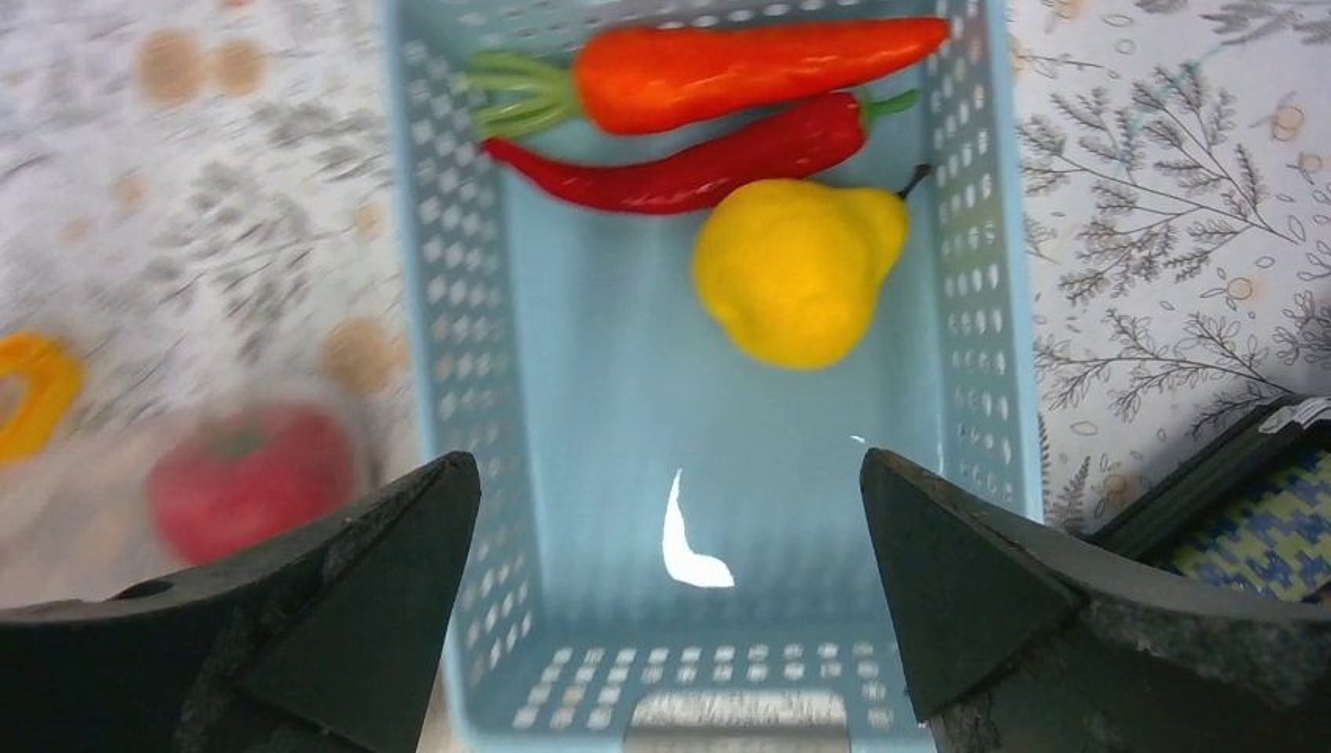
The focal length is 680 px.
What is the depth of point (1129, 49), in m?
0.278
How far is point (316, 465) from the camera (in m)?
0.295
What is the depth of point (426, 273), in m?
0.251
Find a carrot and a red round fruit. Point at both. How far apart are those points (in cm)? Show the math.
Carrot: at (658, 79), depth ≈ 26.4 cm
Red round fruit: at (261, 474), depth ≈ 27.9 cm
Gap in the image plane ≈ 22.7 cm
Depth gap = 27.9 − 26.4 = 1.5 cm
Total distance = √(gap in the image plane² + depth gap²) = √(22.7² + 1.5²) = 22.7 cm
